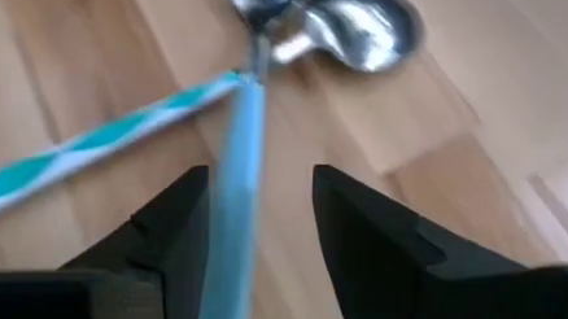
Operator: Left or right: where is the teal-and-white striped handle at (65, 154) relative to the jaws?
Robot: Compared with the jaws, the teal-and-white striped handle at (65, 154) is off to the left.
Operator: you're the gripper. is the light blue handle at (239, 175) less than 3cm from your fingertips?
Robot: yes
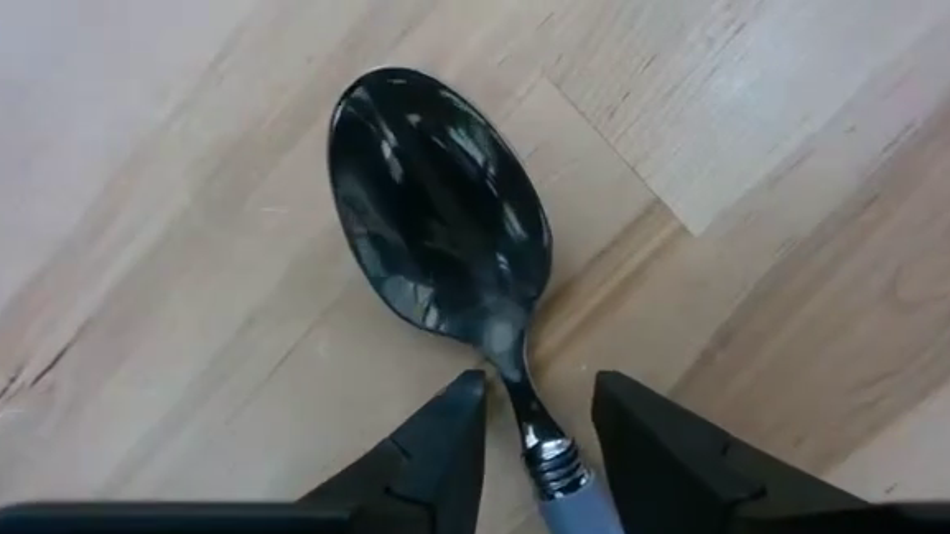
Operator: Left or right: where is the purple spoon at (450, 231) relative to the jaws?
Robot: Compared with the jaws, the purple spoon at (450, 231) is off to the left.
